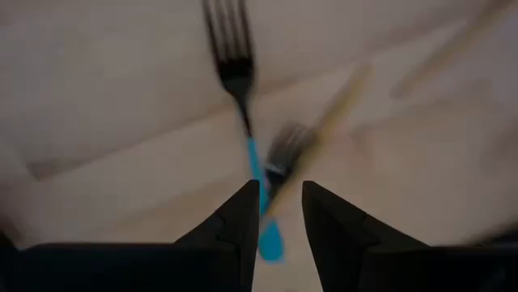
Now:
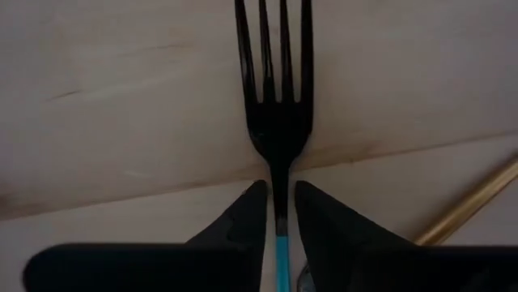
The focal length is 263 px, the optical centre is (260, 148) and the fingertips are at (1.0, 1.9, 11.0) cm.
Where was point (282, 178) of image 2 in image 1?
[242, 103]
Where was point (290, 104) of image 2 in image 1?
[242, 61]
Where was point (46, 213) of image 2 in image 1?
[78, 168]
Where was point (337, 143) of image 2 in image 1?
[272, 77]
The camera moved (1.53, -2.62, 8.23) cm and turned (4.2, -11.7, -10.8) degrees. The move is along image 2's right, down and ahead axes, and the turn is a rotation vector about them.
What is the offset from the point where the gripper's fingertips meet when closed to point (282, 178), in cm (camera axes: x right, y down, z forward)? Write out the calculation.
Match in image 1: (242, 103)
Lens distortion: small
Corrected for the turn = (242, 103) rotated by (-4.2, 11.7, 10.8) degrees = (303, 125)
Disparity in y = 125 - 178 = -53 px
Pixels from centre = 125 - 148 = -23 px
Depth = (focal length × move down - pixels from centre × move ahead) / disparity = (263 × (-2.62) - (-23) × 8.23) / (-53) = (-689.06 - (-189.29)) / (-53) = -499.77 / (-53) = 9.4 cm
Right of the camera = (x - centre x) × depth / focal length = (282 - 260) × 9.4 / 263 = 0.8 cm
Down from the camera = (y - centre y) × depth / focal length = (178 - 148) × 9.4 / 263 = 1.1 cm
From the fingertips = (right, down, depth) - fingertips = (0.8, 1.1, 9.4) - (1.0, 1.9, 11.0) = (-0.2, -0.8, -1.6) cm
Would the fingertips close on that exact spot? maybe
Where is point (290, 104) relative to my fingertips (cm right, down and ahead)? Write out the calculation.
Match in image 1: (242, 61)
Lens distortion: too large to triangulate
Depth by eye ≈ 9.1 cm
Right of the camera = (x - centre x) × depth / focal length = (290 - 260) × 9.1 / 263 = 1.0 cm
Down from the camera = (y - centre y) × depth / focal length = (104 - 148) × 9.1 / 263 = -1.5 cm
From the fingertips = (right, down, depth) - fingertips = (1.0, -1.5, 9.1) - (1.0, 1.9, 11.0) = (0.0, -3.4, -1.9) cm
Would the fingertips close on that exact spot? no
